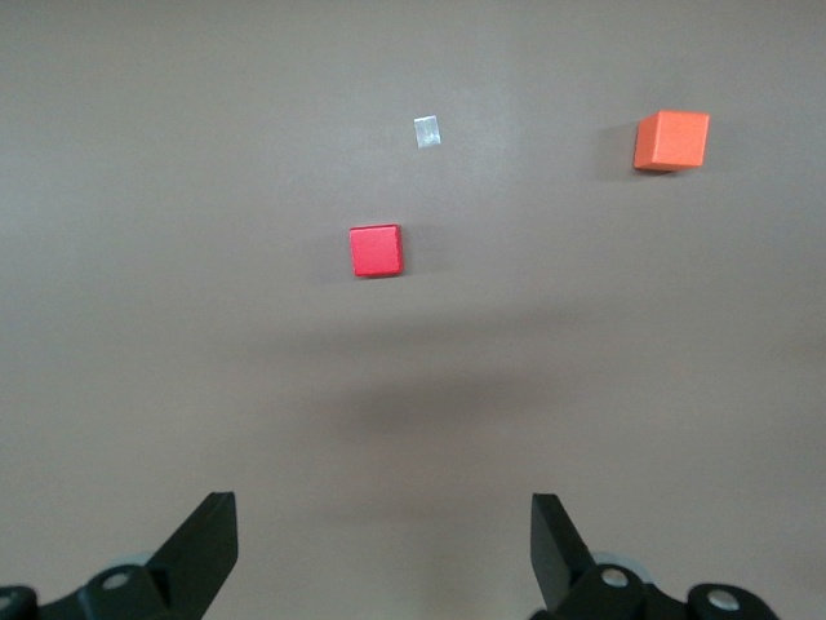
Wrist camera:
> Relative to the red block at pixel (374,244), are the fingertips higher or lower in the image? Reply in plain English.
The fingertips are lower in the image.
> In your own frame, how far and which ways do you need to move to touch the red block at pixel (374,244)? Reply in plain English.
Shift 3.3 cm to the left, 10.3 cm up and 35.3 cm forward.
